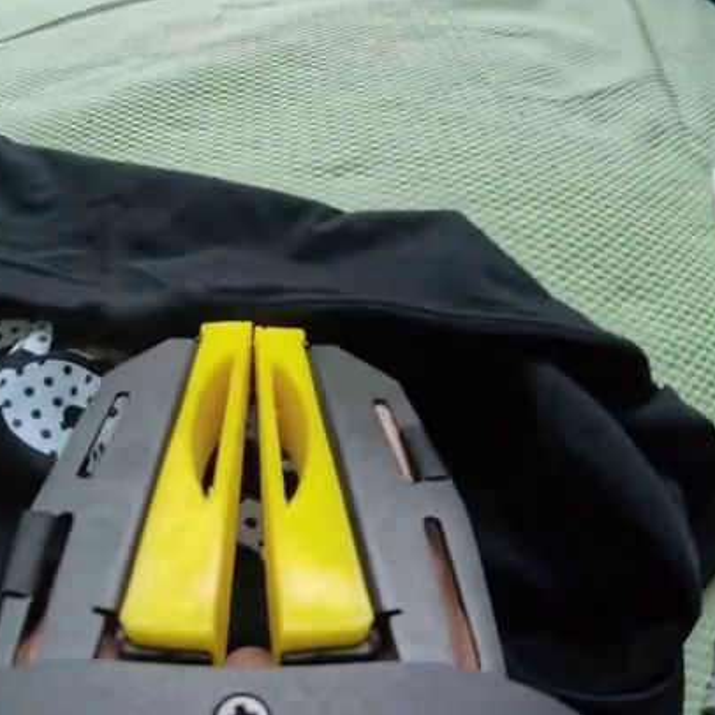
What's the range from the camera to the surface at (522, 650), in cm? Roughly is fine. 16 cm
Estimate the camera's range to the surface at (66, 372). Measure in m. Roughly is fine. 0.18 m
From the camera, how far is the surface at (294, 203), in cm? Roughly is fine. 24 cm
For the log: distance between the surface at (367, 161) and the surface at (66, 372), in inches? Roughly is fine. 8 in
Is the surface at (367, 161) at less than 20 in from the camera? yes
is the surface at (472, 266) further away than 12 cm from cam yes
